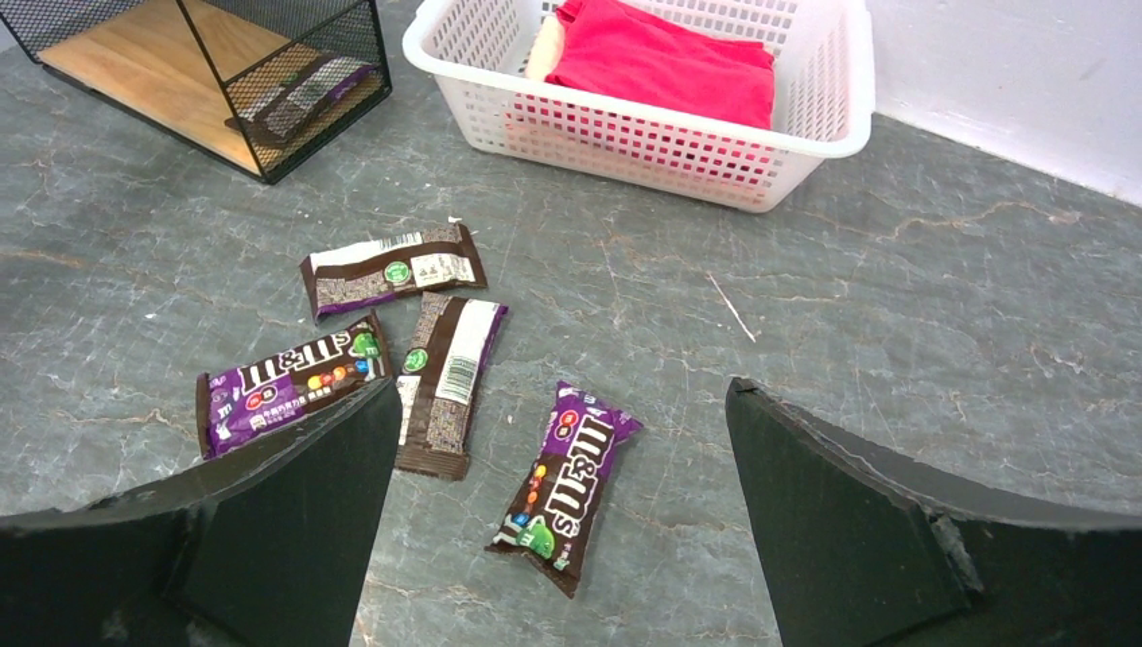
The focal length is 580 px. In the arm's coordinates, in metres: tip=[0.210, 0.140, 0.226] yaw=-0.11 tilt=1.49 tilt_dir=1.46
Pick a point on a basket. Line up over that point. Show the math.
Basket: pixel (723, 162)
Going straight down, the gripper lands at: (546, 560)
Error right in the picture ≈ 0.126 m
Error up in the picture ≈ 0.274 m
Picture right, in the arm's axes = (cos(yaw), sin(yaw)) = (cos(-0.11), sin(-0.11)) = (0.994, -0.110)
Picture up, in the arm's axes = (-sin(yaw), cos(yaw)) = (0.110, 0.994)
Move = error right × picture right + error up × picture up = 0.126 × (0.994, -0.110) + 0.274 × (0.110, 0.994) = (0.155, 0.258) m
New position = tip + move = (0.210, 0.140) + (0.155, 0.258) = (0.365, 0.398) m
Distance to move = √(0.155² + 0.258²) = 0.301 m
Already lined up (within 0.02 m)? 0.301 ≥ 0.02, so no
